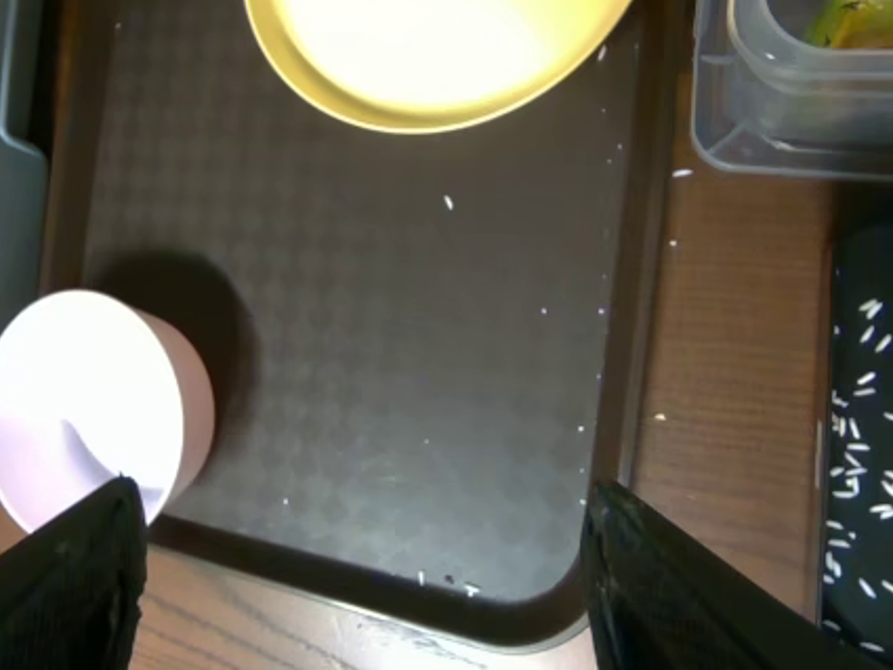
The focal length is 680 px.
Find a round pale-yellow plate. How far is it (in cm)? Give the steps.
Location: (429, 15)
Edges: (251, 23), (614, 23)
Span in the image = 614 - 251 = 363 px
True span ≈ 16.2 cm
Depth = focal length · true span / span in the image = 680 · 16.2 / 363 = 30.3 cm
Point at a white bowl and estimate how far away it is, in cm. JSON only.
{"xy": [97, 387], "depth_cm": 36.0}
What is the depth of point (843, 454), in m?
0.246
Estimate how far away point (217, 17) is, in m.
0.352
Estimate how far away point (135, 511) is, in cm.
10.2
